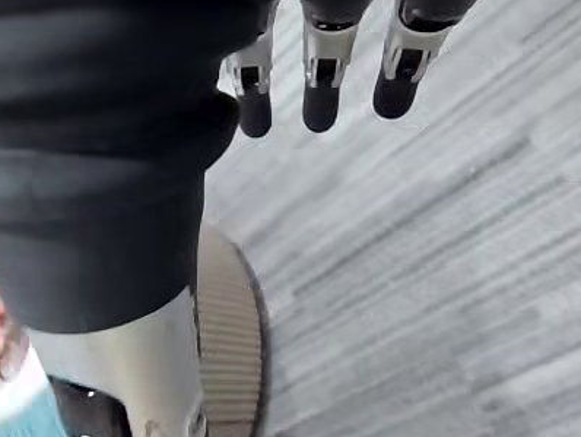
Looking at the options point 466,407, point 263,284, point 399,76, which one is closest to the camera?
point 399,76

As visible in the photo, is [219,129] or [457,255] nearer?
[219,129]

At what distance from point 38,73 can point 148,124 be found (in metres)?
0.01

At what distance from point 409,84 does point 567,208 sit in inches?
21.43

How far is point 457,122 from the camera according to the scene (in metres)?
0.72

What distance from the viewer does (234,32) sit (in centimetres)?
5.7

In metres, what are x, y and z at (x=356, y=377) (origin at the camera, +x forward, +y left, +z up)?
(0.713, -0.104, -0.252)

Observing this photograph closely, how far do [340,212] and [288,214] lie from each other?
4.69 inches

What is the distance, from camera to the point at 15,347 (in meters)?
0.80

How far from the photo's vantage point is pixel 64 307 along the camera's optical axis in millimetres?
65

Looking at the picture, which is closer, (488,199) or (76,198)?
(76,198)

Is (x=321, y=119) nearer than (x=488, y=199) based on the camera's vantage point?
Yes

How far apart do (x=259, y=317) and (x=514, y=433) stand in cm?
44.6

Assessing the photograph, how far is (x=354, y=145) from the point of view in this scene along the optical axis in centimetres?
82.7

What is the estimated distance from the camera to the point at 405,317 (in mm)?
693

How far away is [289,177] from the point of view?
90.5 centimetres

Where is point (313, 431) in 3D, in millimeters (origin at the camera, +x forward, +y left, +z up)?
(734, -36, -350)

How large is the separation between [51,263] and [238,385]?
2.600 feet

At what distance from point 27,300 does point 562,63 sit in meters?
0.76

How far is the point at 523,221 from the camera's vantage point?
2.074 ft

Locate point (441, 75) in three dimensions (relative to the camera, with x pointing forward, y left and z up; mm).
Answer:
(753, -249, 238)

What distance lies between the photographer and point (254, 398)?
0.80 m

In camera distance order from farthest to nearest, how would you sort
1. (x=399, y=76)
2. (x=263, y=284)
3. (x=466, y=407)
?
1. (x=263, y=284)
2. (x=466, y=407)
3. (x=399, y=76)
